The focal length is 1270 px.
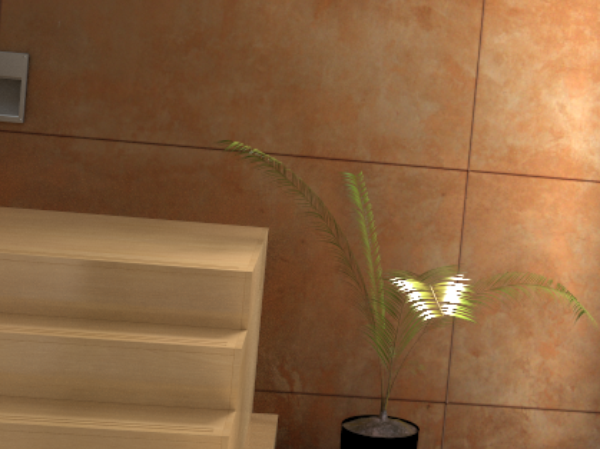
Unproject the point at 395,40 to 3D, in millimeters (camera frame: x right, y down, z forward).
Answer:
(365, -705, 4837)

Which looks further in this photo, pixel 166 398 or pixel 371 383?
pixel 371 383

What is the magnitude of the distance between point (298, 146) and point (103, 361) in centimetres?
145

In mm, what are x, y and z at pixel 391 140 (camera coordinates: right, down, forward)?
(352, -322, 4891)

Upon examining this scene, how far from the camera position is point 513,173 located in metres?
4.90

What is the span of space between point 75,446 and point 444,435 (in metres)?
1.92

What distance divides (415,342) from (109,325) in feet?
4.12

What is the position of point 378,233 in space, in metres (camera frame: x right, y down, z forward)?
(0.31, 0.04, 4.94)

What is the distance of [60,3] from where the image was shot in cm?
485

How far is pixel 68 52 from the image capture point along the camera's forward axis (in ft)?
16.0

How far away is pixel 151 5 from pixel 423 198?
1.27 meters

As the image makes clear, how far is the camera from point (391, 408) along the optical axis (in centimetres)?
503

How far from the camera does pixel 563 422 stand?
502cm

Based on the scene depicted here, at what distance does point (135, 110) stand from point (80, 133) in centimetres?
22

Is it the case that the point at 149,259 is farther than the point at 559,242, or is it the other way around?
the point at 559,242

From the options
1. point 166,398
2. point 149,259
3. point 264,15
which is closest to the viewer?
point 166,398

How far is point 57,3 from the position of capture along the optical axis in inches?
191

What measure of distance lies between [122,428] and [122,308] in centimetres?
54

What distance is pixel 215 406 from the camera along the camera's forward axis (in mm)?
3754

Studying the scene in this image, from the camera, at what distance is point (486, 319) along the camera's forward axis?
196 inches

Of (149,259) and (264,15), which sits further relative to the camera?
(264,15)

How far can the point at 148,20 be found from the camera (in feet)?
15.9

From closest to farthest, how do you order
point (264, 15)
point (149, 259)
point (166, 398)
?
point (166, 398)
point (149, 259)
point (264, 15)
